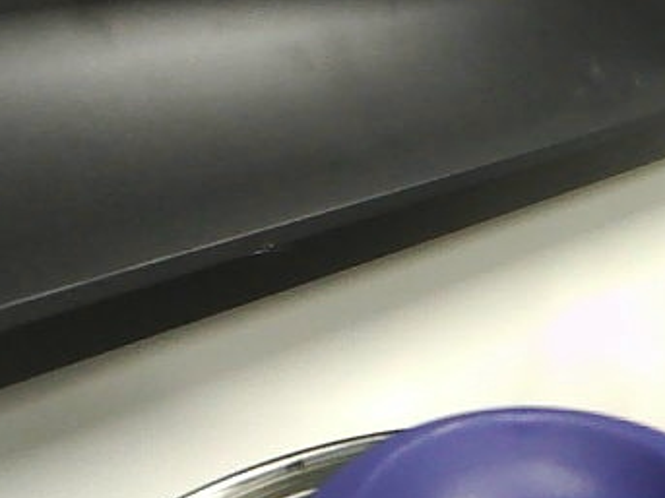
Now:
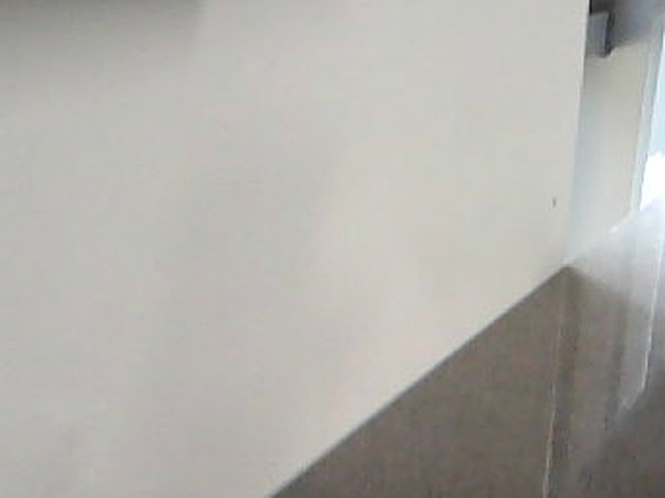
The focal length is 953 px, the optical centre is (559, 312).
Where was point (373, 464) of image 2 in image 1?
out of view
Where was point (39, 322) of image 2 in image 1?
hidden
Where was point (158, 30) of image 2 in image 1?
out of view
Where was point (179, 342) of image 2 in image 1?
out of view
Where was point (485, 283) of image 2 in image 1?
out of view
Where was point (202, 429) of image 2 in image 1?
out of view
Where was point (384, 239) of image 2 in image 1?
out of view
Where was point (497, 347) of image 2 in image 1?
out of view
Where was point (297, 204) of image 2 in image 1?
out of view
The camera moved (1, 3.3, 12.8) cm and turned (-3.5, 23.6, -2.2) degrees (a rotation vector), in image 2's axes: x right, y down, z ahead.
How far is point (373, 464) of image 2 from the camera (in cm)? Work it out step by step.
Same point in image 1: out of view, so can't triangulate
Depth ≈ 53.4 cm
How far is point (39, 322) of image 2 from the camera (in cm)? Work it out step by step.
Same point in image 1: hidden, so can't triangulate
Depth ≈ 34.8 cm
